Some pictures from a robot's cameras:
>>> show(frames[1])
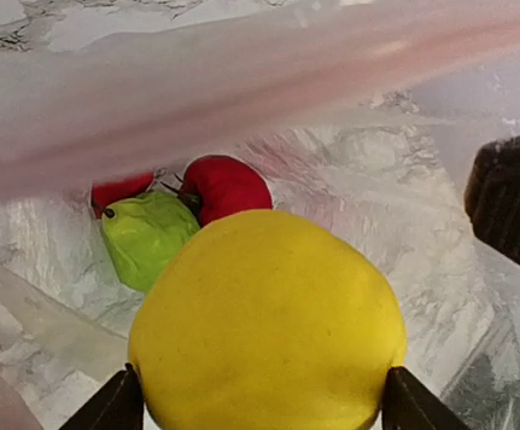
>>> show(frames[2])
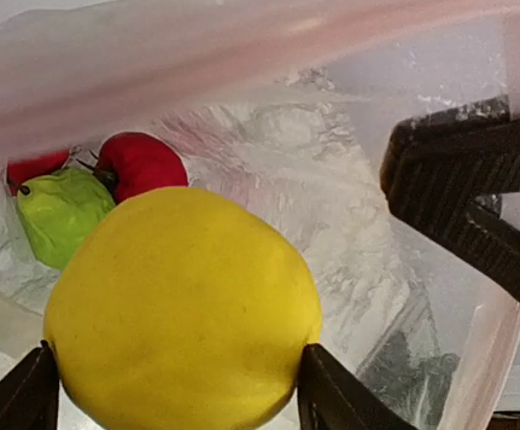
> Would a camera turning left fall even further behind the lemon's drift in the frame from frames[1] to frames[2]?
no
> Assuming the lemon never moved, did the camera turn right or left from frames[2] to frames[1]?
left
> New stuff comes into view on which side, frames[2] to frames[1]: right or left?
left
